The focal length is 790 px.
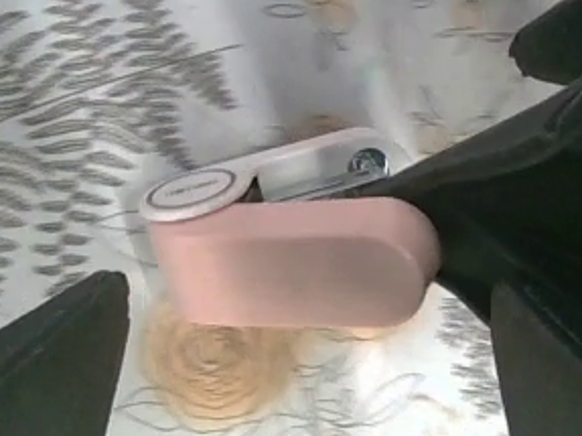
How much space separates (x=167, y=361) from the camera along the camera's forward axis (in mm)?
201

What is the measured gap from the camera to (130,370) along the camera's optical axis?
199 mm

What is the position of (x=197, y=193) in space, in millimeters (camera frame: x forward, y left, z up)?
(183, 21, 6)

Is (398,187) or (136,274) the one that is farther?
(136,274)

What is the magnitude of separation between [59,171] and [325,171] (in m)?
0.065

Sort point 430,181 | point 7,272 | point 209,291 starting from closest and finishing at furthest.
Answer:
point 430,181 → point 209,291 → point 7,272

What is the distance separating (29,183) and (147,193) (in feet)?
0.092

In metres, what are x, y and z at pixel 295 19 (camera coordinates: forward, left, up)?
(0.205, -0.001, 0.052)

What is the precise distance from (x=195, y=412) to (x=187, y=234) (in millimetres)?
57

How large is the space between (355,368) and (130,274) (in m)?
0.064

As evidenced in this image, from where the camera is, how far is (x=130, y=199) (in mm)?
198

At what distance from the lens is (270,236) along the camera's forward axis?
157mm

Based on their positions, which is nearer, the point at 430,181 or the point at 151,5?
the point at 430,181

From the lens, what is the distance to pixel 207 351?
0.203 metres

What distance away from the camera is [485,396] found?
0.722 feet

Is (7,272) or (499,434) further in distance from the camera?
(499,434)

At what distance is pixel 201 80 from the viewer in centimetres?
20.0

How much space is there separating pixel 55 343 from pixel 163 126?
9.4cm

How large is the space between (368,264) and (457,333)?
7.7 centimetres

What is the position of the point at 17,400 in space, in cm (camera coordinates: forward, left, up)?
(10.0, 3.4, -2.3)

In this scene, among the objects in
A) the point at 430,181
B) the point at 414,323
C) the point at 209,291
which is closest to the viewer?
the point at 430,181

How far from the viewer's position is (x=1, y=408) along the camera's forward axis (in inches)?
3.74

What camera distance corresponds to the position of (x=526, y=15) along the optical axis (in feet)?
0.717
